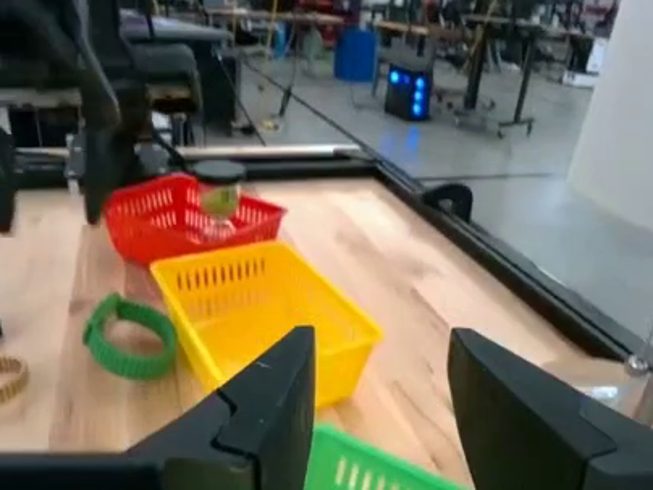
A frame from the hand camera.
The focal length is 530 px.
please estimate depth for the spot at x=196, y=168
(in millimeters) 456 millimeters.
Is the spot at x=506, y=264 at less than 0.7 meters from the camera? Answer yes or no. Yes.
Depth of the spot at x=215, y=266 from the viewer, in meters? 0.417 meters.
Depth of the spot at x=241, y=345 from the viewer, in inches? 15.9 inches.
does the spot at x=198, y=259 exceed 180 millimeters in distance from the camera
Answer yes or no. Yes.
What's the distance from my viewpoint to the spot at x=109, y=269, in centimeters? 49.5 centimeters.
